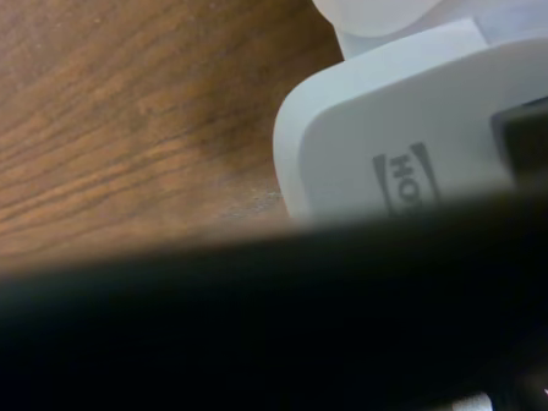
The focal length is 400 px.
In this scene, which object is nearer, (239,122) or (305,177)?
(305,177)

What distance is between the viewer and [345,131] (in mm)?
66

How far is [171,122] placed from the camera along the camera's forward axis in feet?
0.47

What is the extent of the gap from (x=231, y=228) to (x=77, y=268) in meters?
0.08

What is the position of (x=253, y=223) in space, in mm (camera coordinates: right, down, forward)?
(-7, 6, 142)

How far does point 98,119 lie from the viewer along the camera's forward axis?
6.10 inches

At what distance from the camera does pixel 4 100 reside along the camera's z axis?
17.1 cm

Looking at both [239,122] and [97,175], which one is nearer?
[239,122]

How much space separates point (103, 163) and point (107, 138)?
1.0 centimetres

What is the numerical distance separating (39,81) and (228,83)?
3.44 inches

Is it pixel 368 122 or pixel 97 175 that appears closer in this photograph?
pixel 368 122

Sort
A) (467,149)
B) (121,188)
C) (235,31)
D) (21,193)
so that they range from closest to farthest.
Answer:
(467,149) → (235,31) → (121,188) → (21,193)

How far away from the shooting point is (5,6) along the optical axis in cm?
15.8

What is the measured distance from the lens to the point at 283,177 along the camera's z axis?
77mm

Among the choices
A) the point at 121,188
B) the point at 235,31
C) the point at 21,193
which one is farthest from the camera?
the point at 21,193

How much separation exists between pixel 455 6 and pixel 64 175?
0.16 m

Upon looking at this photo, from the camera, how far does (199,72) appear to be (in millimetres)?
135

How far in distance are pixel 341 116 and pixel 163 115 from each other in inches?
3.79

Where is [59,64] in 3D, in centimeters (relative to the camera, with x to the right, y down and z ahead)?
(-8.6, -5.7, 15.5)

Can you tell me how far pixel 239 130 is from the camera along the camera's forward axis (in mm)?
136

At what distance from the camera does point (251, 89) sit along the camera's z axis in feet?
0.43

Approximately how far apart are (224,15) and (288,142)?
0.251 feet

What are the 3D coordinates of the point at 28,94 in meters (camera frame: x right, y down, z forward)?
(-0.105, -0.047, 0.165)
